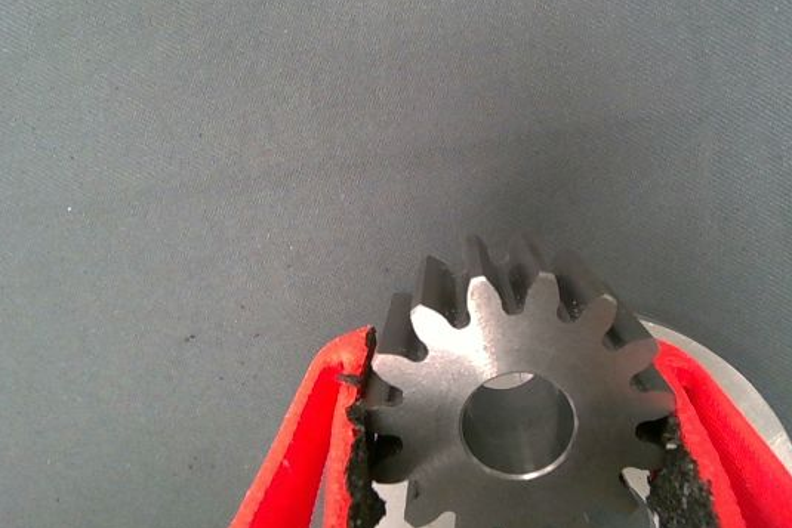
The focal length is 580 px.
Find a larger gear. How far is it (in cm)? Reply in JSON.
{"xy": [515, 388], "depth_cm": 8.6}
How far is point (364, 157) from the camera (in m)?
0.167
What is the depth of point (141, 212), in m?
0.168
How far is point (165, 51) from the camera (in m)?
0.164
